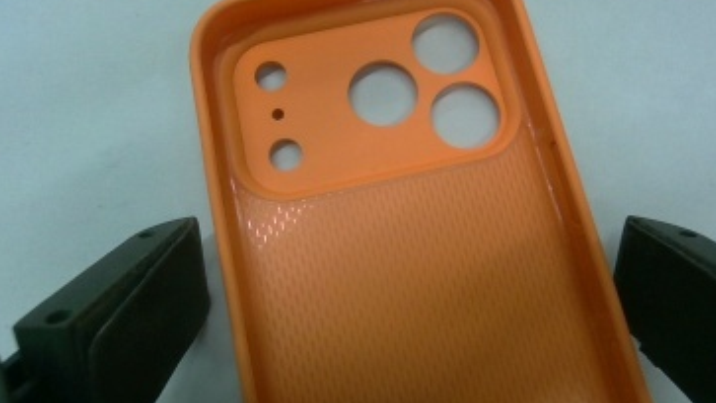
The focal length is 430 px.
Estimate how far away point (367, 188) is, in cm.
9.9
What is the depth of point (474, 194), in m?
0.099
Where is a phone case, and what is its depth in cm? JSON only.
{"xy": [411, 228], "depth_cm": 9.8}
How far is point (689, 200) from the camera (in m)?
0.103
